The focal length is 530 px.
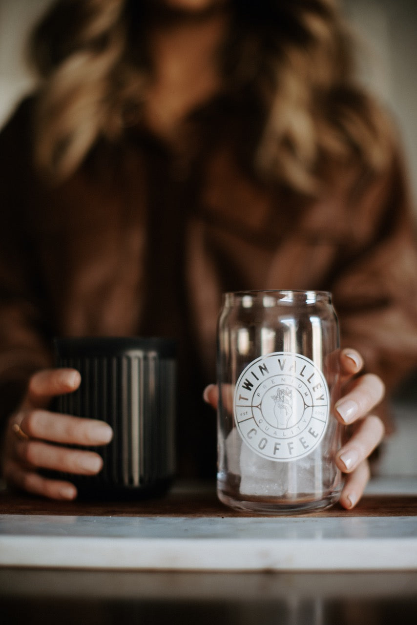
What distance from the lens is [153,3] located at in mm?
938

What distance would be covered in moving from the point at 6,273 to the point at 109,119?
326 millimetres

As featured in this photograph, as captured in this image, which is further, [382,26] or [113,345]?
[382,26]

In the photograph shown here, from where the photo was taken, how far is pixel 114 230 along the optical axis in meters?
0.91

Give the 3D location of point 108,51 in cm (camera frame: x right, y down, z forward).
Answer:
(-18, -47, 94)

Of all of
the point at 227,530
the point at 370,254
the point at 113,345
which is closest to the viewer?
the point at 227,530

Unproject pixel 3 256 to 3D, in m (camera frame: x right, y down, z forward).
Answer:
(-0.36, -0.10, 0.94)

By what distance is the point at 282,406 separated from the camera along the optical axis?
1.32ft

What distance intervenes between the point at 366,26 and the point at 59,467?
883 mm

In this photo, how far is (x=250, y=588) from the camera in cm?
35

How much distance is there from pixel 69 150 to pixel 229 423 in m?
0.69

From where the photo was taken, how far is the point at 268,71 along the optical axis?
934 millimetres

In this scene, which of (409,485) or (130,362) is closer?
(130,362)

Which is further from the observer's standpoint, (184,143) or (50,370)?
(184,143)

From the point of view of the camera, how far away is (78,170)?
3.06 feet

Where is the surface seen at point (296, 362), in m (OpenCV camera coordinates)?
(0.07, 0.04, 0.41)

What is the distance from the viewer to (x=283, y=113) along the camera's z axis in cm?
91

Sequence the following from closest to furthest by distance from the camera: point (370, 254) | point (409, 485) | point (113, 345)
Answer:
point (113, 345)
point (409, 485)
point (370, 254)

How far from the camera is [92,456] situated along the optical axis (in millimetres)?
481

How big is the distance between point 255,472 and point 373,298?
1.71 feet

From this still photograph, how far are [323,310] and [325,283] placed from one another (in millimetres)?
478

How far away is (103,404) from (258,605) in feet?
0.75

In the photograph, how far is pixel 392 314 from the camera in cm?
84
